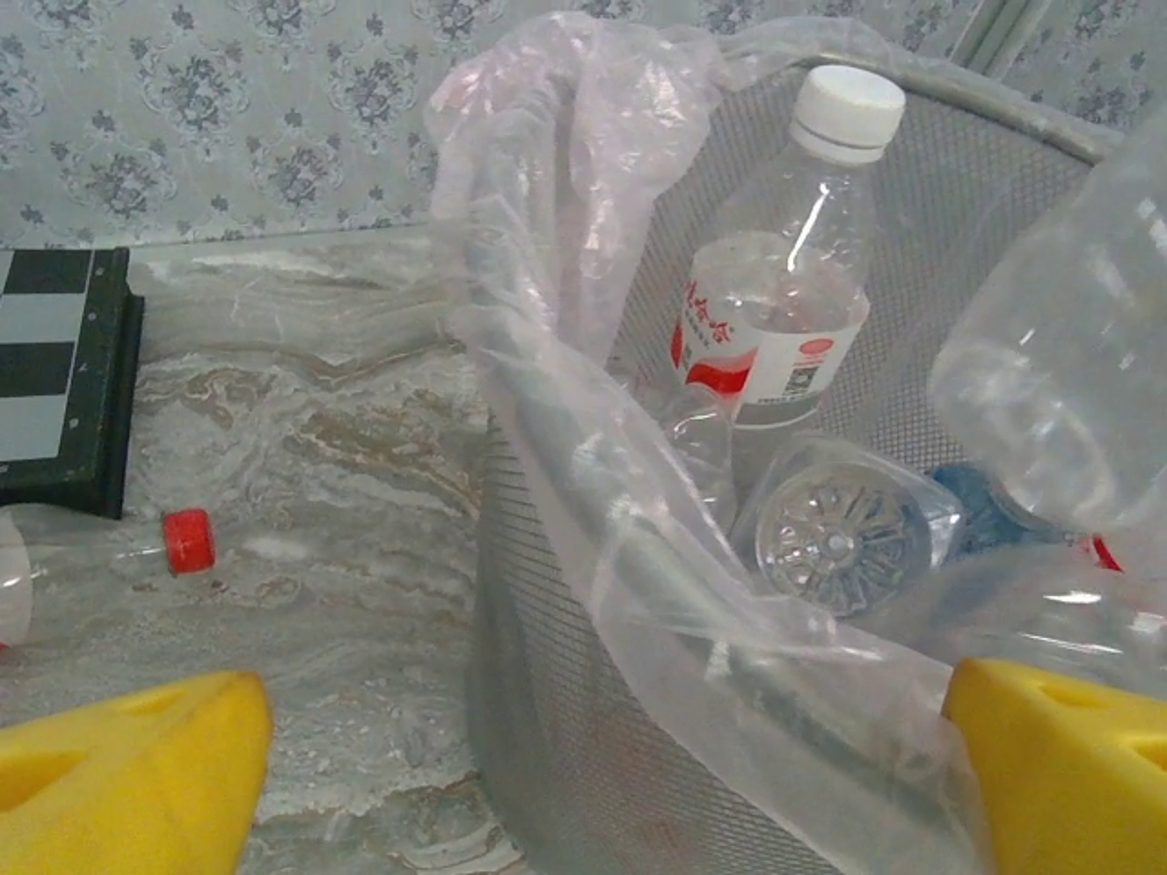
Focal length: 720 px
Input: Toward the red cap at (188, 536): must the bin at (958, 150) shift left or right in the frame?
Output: left
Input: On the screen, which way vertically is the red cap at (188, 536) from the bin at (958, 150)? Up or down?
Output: down
